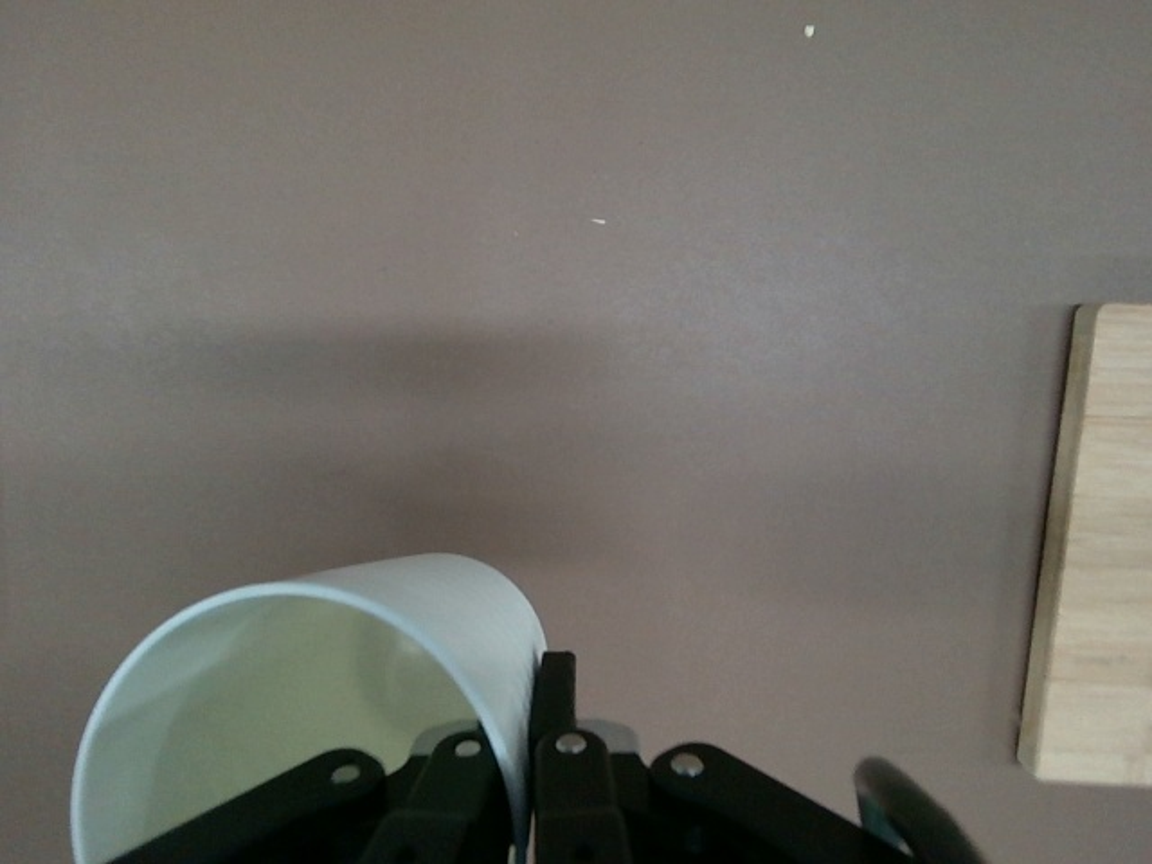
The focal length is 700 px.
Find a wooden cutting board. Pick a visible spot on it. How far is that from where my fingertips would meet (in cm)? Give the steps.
Where the fingertips would meet: pixel (534, 688), depth ≈ 16.4 cm
Wooden cutting board: pixel (1086, 729), depth ≈ 34.4 cm
Ahead = object depth − fingertip depth = 34.4 − 16.4 = 18.0 cm
Right of the fingertips ≈ 26.3 cm
Down from the fingertips ≈ 8.7 cm
Straight-line distance = √(ahead² + right² + down²) = √(18.0² + 26.3² + 8.7²) = 33.0 cm
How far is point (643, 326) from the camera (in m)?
0.332
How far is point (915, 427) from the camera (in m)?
0.337
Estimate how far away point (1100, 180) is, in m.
0.319
